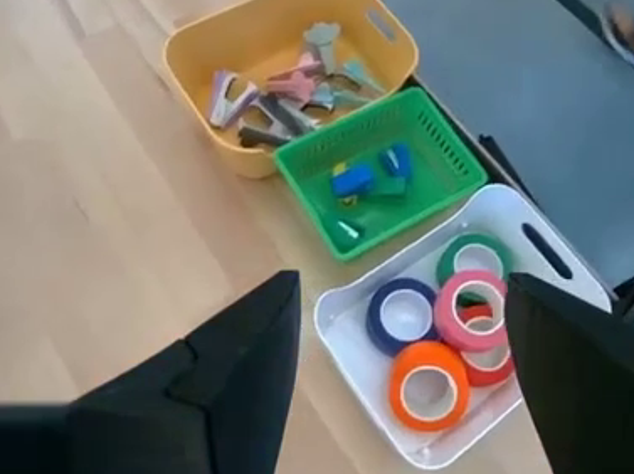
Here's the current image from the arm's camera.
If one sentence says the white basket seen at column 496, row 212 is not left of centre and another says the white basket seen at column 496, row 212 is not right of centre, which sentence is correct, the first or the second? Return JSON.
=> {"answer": "the first"}
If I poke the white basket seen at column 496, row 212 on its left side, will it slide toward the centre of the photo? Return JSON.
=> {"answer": "no"}
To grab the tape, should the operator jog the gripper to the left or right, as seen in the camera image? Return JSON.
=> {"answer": "right"}
